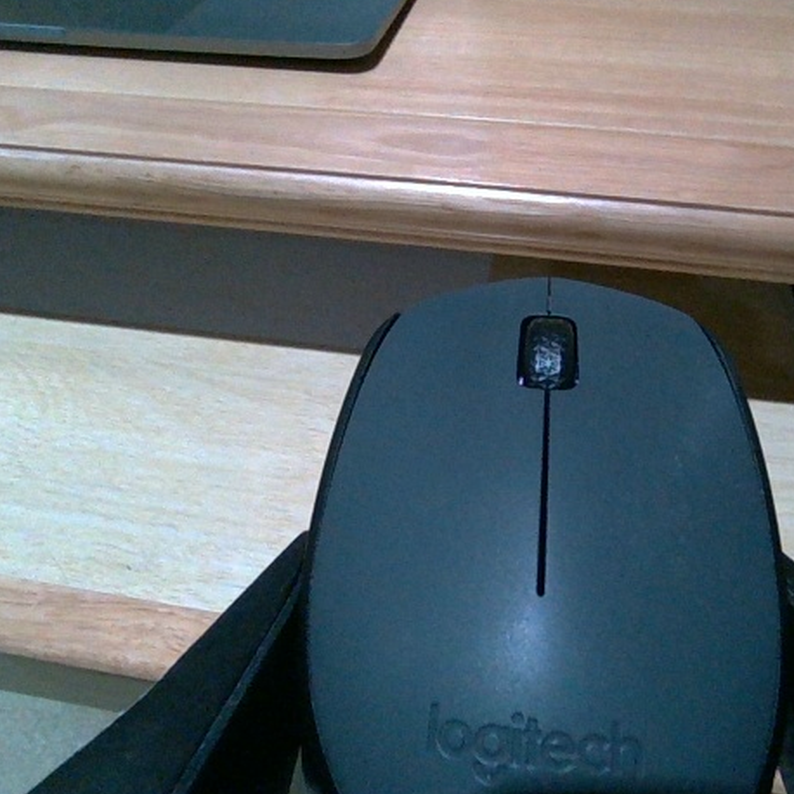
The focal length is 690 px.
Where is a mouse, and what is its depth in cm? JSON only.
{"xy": [541, 611], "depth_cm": 7.6}
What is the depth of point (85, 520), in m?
0.231
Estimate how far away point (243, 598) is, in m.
0.080
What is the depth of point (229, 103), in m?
0.258
